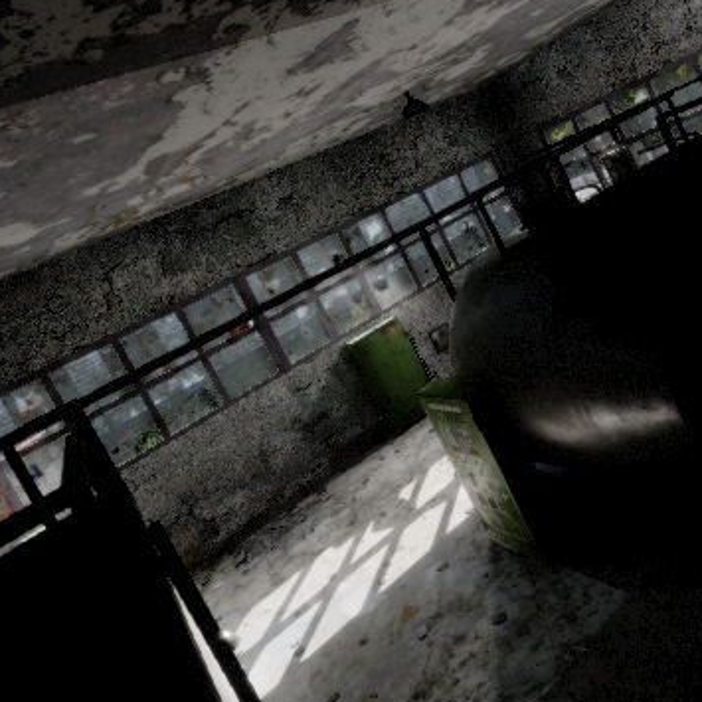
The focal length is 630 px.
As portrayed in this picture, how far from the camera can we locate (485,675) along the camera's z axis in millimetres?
7416

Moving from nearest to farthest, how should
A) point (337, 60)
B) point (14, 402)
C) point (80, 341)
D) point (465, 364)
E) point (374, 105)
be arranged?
point (337, 60) → point (465, 364) → point (374, 105) → point (80, 341) → point (14, 402)

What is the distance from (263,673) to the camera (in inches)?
390

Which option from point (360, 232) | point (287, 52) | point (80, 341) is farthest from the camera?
point (360, 232)

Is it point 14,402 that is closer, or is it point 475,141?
point 475,141

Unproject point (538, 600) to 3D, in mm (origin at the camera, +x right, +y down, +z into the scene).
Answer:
(2305, 2914, 7929)

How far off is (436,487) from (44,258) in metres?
8.41

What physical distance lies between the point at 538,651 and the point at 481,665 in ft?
2.28

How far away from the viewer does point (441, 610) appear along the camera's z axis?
8848 mm

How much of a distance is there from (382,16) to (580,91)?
398 inches

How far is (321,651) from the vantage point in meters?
9.58

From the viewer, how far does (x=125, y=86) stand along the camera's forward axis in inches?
218

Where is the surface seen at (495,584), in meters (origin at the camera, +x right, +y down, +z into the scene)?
(1.94, 2.95, 8.66)

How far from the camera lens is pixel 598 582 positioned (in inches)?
299

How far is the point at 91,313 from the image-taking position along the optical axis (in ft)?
44.9

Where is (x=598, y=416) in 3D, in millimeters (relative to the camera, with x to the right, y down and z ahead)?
(2691, 692, 6722)

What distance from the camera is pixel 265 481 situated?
1496cm

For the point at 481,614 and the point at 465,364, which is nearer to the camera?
the point at 481,614

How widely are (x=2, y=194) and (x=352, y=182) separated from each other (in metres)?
9.45

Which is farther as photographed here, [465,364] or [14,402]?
[14,402]

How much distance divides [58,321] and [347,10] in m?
9.74

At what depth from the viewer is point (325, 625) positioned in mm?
10096

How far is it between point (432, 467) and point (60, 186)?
326 inches
